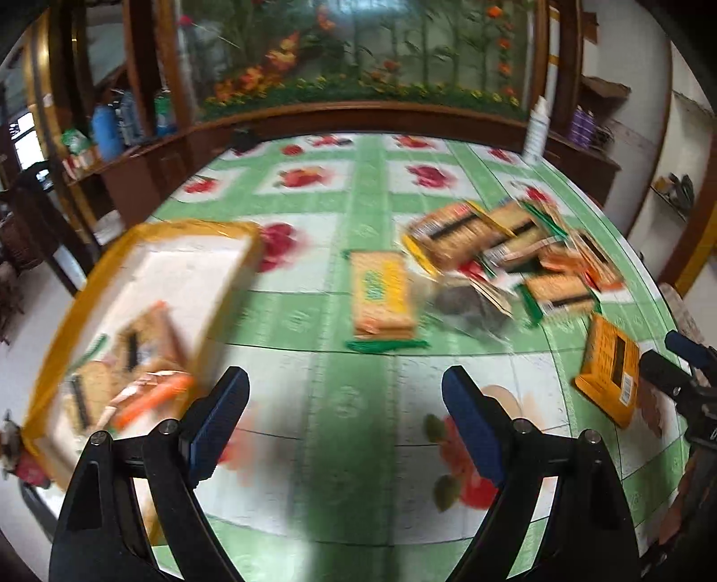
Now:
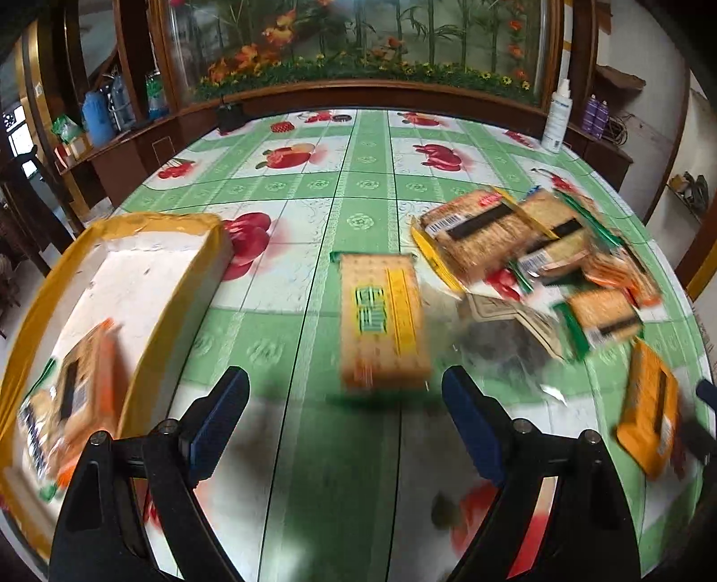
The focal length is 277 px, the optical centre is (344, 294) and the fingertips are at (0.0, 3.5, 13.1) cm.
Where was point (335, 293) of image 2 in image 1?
[347, 278]
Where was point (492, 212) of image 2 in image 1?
[463, 219]
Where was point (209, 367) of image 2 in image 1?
[253, 333]
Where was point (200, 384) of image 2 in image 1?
[245, 346]
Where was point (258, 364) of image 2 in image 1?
[292, 327]
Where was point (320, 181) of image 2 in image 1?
[330, 199]
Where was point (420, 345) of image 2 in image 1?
[407, 308]
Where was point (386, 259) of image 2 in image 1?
[384, 255]
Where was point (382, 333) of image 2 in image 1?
[381, 301]
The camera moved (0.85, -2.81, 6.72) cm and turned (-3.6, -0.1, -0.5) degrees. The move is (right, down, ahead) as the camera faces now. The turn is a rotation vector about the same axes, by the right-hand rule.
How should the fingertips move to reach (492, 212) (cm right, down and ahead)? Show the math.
In image 1: (463, 219)
Lens distortion: too large to triangulate
Estimated depth ~ 18.3 cm
Right of the camera ~ 11.2 cm
Down from the camera ~ -6.2 cm
Offset = (right, down, depth) - fingertips = (11.2, -6.2, 18.3) - (0.0, 3.5, 13.1) = (11.2, -9.7, 5.2) cm
Between the fingers? no
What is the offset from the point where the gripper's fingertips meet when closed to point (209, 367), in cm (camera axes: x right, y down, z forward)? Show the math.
In image 1: (253, 333)
Lens distortion: too large to triangulate
Estimated depth ~ 15.1 cm
Right of the camera ~ -8.3 cm
Down from the camera ~ 4.5 cm
Offset = (right, down, depth) - fingertips = (-8.3, 4.5, 15.1) - (0.0, 3.5, 13.1) = (-8.3, 1.0, 2.0) cm
Between the fingers? no
